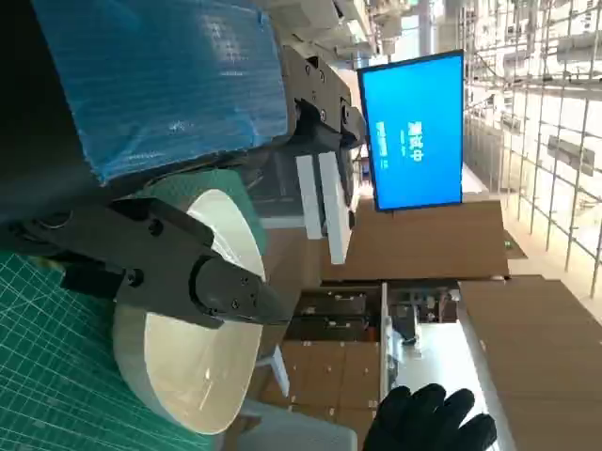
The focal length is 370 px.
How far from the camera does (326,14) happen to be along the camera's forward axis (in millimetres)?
2542

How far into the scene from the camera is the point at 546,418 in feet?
6.932

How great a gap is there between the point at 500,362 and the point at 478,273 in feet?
3.702

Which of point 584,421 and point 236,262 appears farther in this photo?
point 584,421

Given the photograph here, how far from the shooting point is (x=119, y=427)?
30.8 cm

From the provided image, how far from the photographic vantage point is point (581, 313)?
2.826m

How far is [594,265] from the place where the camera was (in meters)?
3.441

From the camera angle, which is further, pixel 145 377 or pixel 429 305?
pixel 429 305

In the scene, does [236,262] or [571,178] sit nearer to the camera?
[236,262]

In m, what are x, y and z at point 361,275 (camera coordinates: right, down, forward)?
(0.628, 0.486, 3.740)

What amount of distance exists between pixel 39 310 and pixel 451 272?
3692 mm

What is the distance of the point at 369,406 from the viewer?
2.277 metres

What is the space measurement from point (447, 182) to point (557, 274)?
9.696ft

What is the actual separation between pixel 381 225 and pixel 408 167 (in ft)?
8.485

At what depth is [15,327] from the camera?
22.8 centimetres

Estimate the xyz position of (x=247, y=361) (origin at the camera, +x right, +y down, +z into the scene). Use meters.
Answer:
(-0.064, 0.165, 0.455)

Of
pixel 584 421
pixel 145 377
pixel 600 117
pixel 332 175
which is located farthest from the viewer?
pixel 600 117

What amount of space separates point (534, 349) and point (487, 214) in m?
1.532

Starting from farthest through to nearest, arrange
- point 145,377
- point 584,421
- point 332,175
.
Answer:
1. point 584,421
2. point 332,175
3. point 145,377

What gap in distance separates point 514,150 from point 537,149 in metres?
0.362

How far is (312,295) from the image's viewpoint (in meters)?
3.424

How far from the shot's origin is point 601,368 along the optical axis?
2.372 meters

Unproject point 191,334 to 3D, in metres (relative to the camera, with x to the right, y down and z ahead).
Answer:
(-0.122, 0.121, 0.416)
